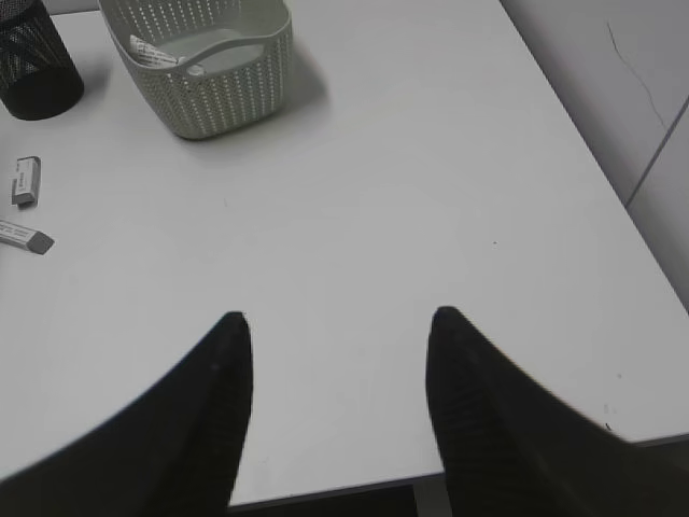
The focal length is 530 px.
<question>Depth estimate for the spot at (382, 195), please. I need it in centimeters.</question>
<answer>44.7 centimeters</answer>
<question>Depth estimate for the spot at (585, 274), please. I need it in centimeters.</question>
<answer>39.2 centimeters</answer>
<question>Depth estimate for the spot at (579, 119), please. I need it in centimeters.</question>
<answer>50.5 centimeters</answer>
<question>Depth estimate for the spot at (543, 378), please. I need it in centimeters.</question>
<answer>34.6 centimeters</answer>
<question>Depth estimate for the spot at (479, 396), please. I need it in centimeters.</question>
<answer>8.6 centimeters</answer>
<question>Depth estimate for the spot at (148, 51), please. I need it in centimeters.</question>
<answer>52.5 centimeters</answer>
